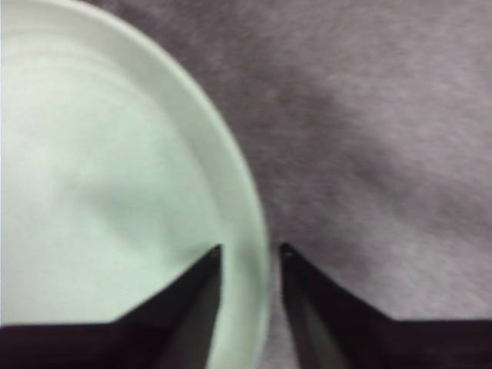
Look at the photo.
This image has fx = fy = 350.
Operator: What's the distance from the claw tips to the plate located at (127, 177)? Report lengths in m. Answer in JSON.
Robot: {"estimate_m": 0.067}
